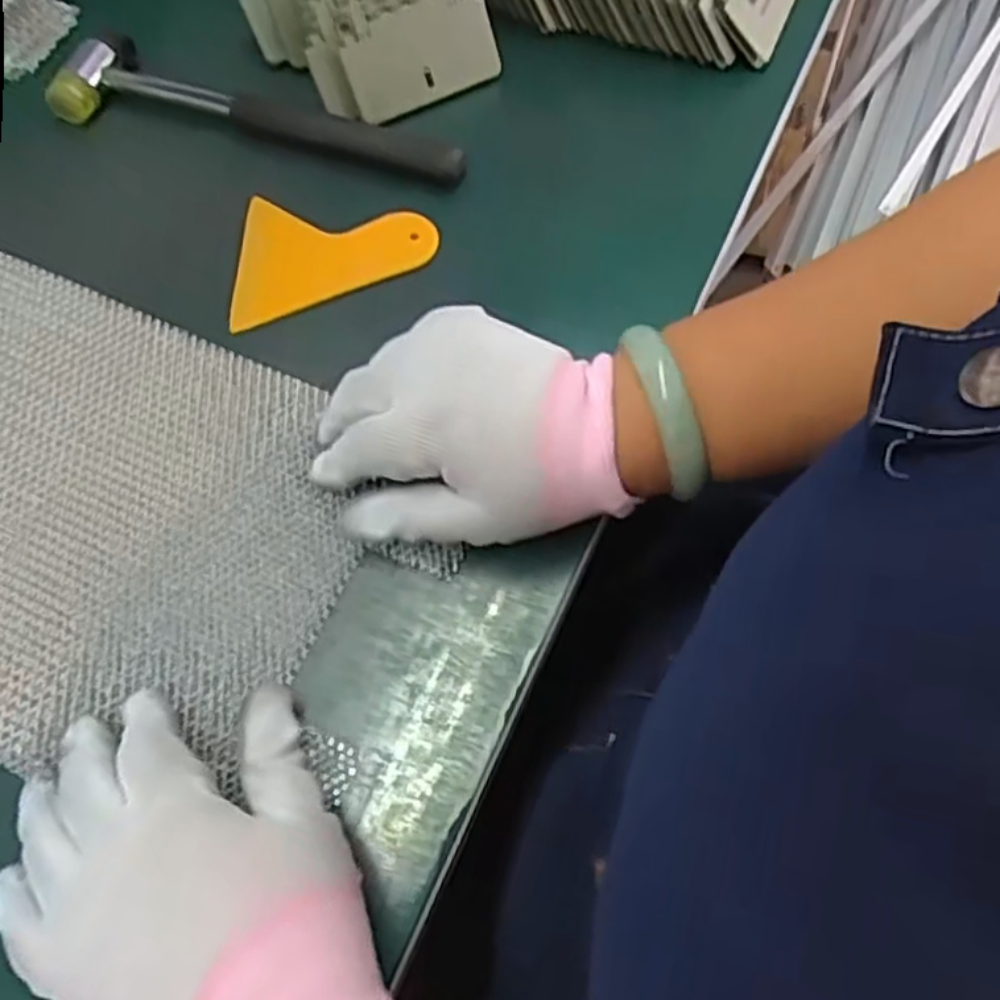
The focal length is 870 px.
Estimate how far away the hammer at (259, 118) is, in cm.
48.3
